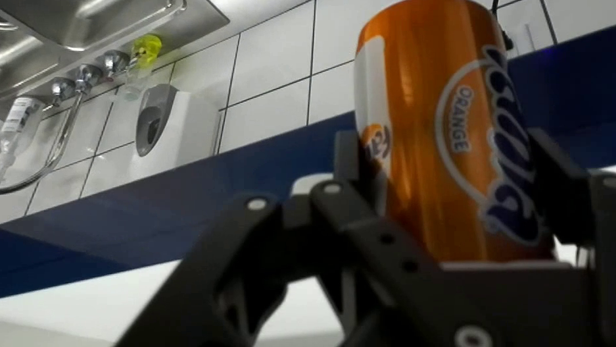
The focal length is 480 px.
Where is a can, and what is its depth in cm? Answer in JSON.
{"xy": [421, 90], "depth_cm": 14.4}
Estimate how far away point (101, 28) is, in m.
1.085
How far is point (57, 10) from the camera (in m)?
1.105
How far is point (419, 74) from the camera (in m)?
0.147
